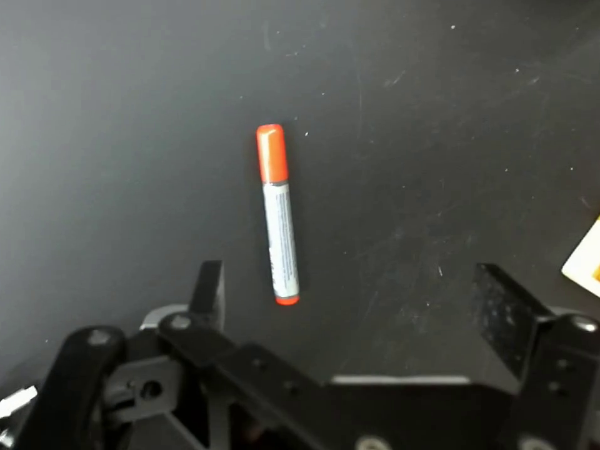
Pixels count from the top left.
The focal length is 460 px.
the spot at pixel (403,110) observed depth = 0.33 meters
depth reading for the spot at pixel (144,25) = 0.28 meters
deeper object, the spot at pixel (179,330) vs the spot at pixel (276,69) = the spot at pixel (276,69)
camera depth of the spot at pixel (299,349) = 0.37 meters
